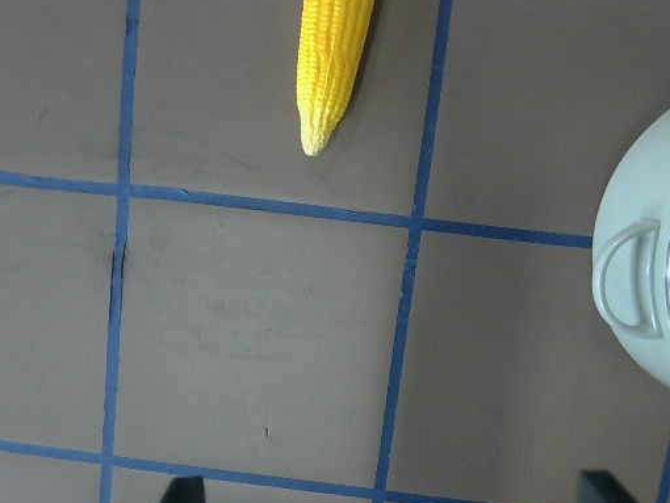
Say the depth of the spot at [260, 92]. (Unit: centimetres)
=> About 48.6 cm.
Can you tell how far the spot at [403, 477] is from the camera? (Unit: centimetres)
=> That's 52.0 cm.
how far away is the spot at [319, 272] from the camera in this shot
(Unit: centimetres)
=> I'd say 50.1 cm.
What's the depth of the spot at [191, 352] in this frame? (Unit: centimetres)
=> I'd say 51.5 cm.
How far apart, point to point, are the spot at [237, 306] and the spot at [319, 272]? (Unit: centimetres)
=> Somewhere around 7.6 cm.
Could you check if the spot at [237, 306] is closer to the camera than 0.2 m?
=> No
